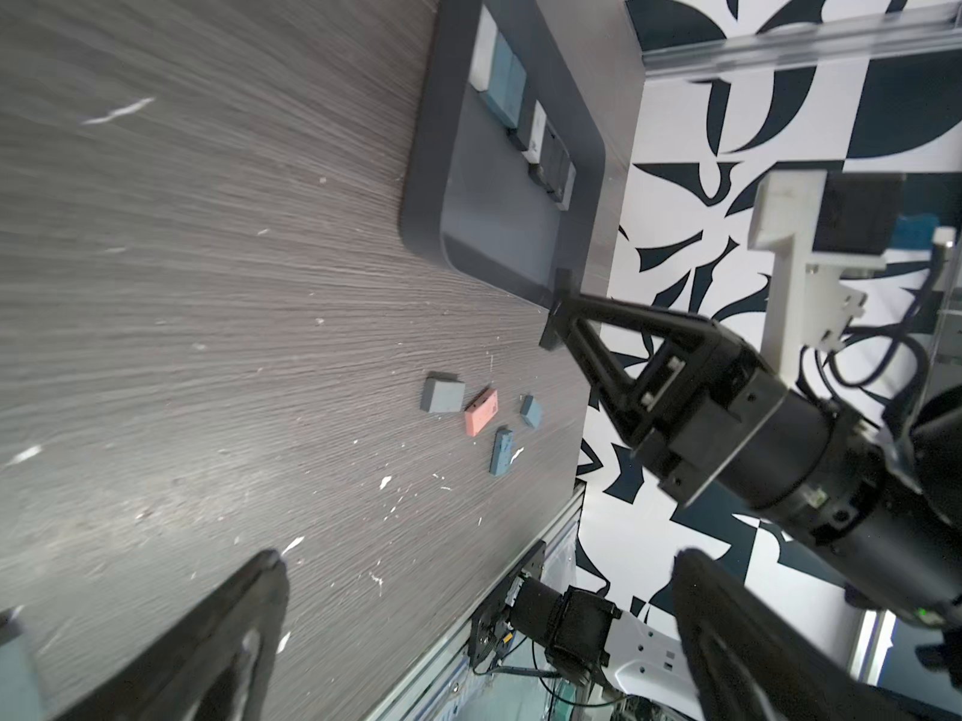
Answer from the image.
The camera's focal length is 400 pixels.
If the blue eraser located at (503, 439) had to go to where the grey eraser located at (443, 396) is, what would the move be in the camera's left/right, up/down and forward/back directions? Measure in inches.
2.3 inches left, 2.2 inches up, 4.5 inches back
Which side should the gripper move toward to increase its distance from the pink eraser located at (483, 409)?
left
Would a 7 inches forward shift leave the gripper's fingertips short of the pink eraser located at (483, 409)? (Y/N)
Y
